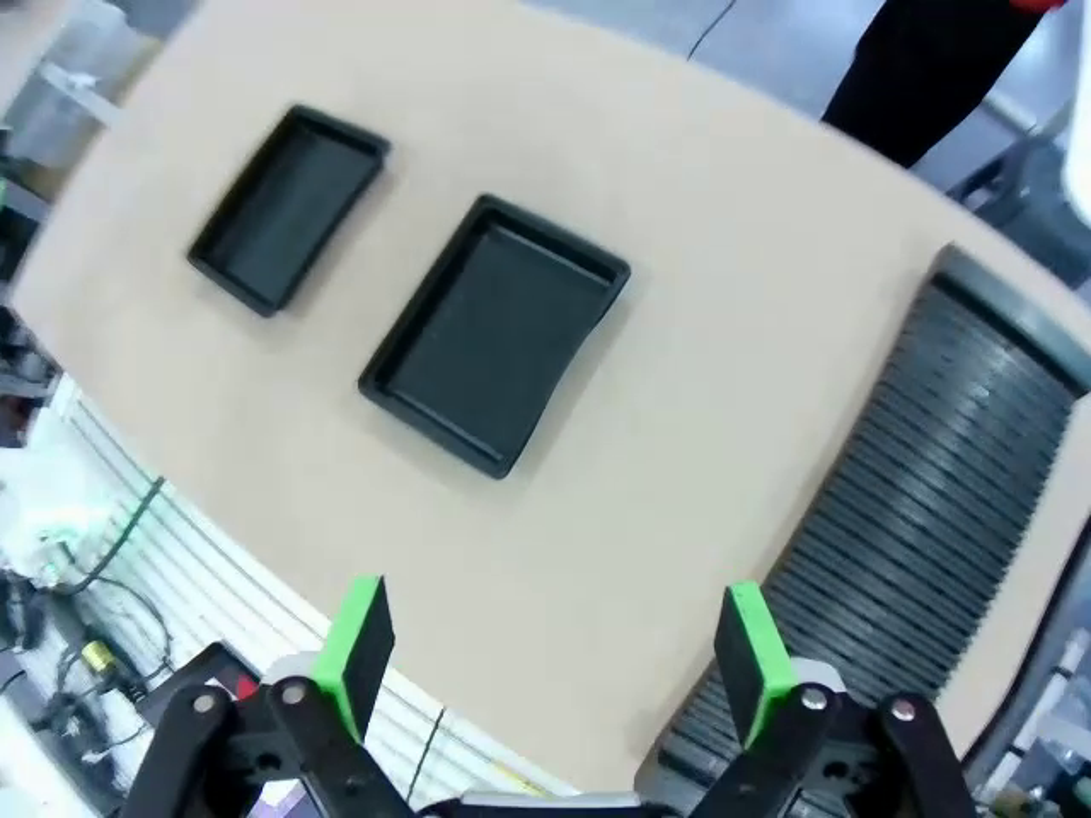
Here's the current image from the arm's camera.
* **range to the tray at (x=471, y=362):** 48.0 cm.
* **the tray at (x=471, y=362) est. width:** 13.1 cm.
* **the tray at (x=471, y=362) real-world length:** 18.7 cm.
